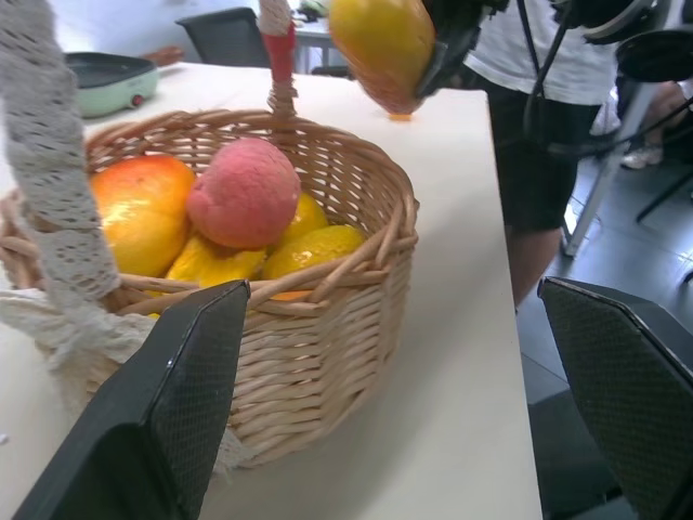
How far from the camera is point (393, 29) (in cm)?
19.4

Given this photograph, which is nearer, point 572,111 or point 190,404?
point 190,404

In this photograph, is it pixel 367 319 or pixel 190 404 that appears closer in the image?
pixel 190 404

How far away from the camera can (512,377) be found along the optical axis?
25.2 centimetres

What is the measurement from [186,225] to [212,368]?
0.515 ft

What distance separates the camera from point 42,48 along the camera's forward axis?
0.282 feet

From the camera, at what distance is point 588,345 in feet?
0.27

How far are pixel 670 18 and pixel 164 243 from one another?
1.170 ft

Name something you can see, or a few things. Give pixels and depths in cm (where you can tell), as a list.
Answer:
- basket [326,326]: 15.0 cm
- person [551,98]

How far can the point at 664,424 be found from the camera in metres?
0.06

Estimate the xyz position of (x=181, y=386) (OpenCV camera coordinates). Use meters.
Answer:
(-0.025, 0.019, 0.063)

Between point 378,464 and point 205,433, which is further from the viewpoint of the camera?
point 378,464

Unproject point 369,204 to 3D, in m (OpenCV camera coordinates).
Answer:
(0.014, -0.034, 0.256)

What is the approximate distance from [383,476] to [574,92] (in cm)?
83.6

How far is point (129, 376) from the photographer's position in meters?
0.06

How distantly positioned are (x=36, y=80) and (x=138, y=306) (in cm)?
6.0

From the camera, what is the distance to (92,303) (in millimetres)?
112

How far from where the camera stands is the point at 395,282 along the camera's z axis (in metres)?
0.18
